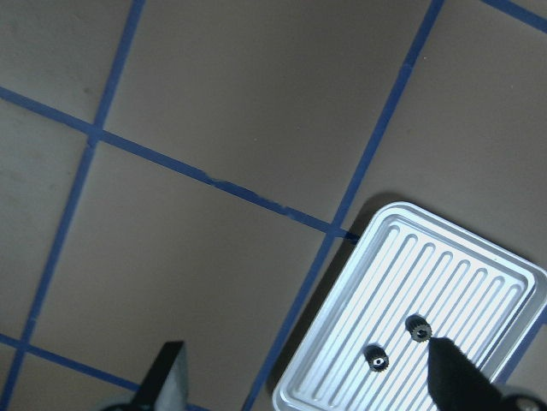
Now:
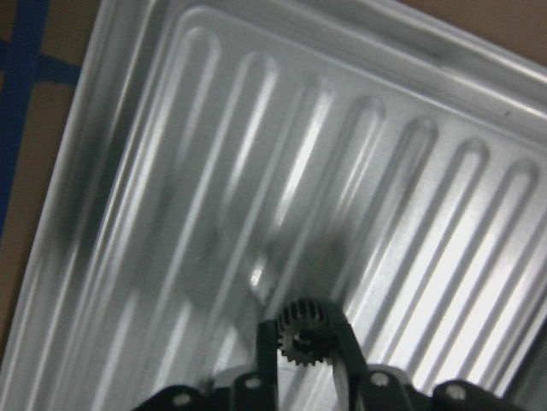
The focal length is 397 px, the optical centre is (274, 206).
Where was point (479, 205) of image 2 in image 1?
[482, 289]
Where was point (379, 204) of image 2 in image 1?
[447, 286]
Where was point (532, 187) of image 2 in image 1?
[501, 285]
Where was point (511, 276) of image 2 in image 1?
[491, 315]
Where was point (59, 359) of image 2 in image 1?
[322, 333]
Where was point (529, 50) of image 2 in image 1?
[504, 239]
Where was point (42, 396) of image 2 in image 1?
[312, 346]
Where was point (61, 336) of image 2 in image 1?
[324, 325]
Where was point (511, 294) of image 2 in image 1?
[490, 322]
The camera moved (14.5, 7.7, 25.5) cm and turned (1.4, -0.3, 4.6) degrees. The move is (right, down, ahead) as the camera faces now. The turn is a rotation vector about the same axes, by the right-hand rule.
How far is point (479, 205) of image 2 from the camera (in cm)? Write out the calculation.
In image 1: (482, 289)
Lens distortion: small
With the camera's turn undone = (482, 289) rotated by (-1.4, 0.3, -4.6) degrees = (492, 282)
Shift in y = 282 - 205 = 77 px
Pixels from centre = 282 - 206 = 76 px
Depth = (focal length * move down - pixels from centre * move ahead) / shift = (397 * 7.7 - 76 * 25.5) / 77 = (3056.9 - 1938) / 77 = 1118.9 / 77 = 14.5 cm
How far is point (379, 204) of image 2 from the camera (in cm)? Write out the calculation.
In image 1: (447, 286)
Lens distortion: small
With the camera's turn undone = (447, 286) rotated by (-1.4, 0.3, -4.6) degrees = (457, 282)
Shift in x = 457 - 379 = 78 px
Pixels from centre = 457 - 274 = 183 px
Depth = (focal length * move right - pixels from centre * move ahead) / shift = (397 * 14.5 - 183 * 25.5) / 78 = (5756.5 - 4666.5) / 78 = 1090 / 78 = 14.0 cm
